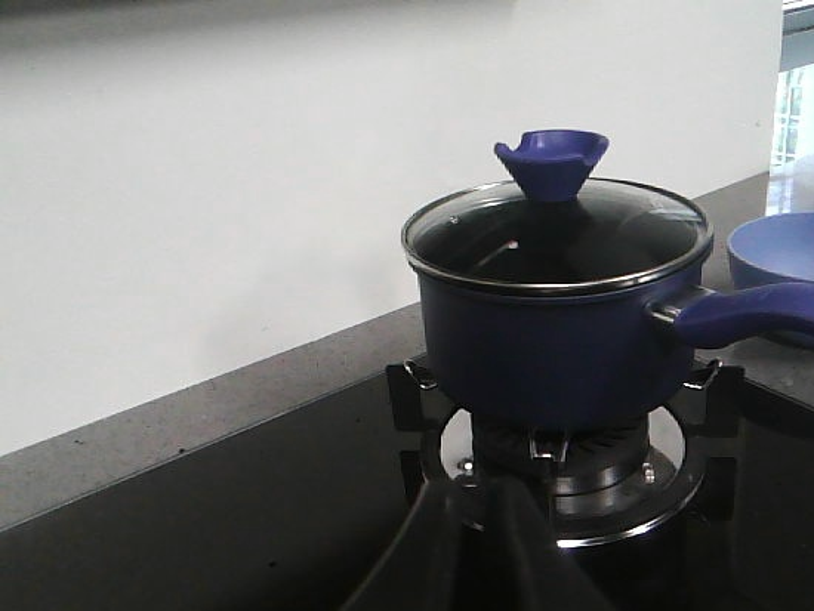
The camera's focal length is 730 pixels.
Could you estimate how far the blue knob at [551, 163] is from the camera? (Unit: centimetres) about 36.2 centimetres
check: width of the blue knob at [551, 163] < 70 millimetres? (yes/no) yes
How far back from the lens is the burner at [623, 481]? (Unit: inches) about 16.3 inches
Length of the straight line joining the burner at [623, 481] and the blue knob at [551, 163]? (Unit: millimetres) about 183 millimetres
